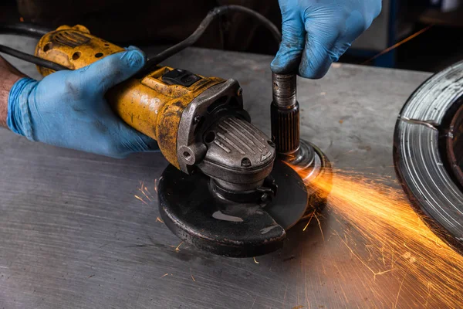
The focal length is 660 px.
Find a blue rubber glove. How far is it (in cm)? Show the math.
Location: (78, 109)
Edges: (8, 110), (153, 140)
Span in the image = √((153 - 8)² + (140 - 110)²) = 148 px
Physical span ≈ 15.2 cm
Distance = focal length × physical span / span in the image = 660 × 15.2 / 148 = 67.8 cm
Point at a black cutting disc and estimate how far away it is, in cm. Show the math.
Location: (228, 215)
Edges: (160, 209), (302, 215)
Span in the image = √((302 - 160)² + (215 - 209)²) = 142 px
Physical span ≈ 13.0 cm
Distance = focal length × physical span / span in the image = 660 × 13.0 / 142 = 60.4 cm
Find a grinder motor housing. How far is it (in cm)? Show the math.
Location: (176, 113)
Edges: (49, 32), (271, 169)
Span in the image = √((271 - 49)² + (169 - 32)²) = 261 px
Physical span ≈ 23.4 cm
Distance = focal length × physical span / span in the image = 660 × 23.4 / 261 = 59.2 cm
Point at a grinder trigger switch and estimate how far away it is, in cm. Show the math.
Location: (180, 77)
Edges: (162, 76), (200, 79)
Span in the image = √((200 - 162)² + (79 - 76)²) = 38 px
Physical span ≈ 3.5 cm
Distance = focal length × physical span / span in the image = 660 × 3.5 / 38 = 60.8 cm
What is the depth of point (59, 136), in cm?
70.6
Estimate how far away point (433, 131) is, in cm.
67.8
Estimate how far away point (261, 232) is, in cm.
57.8
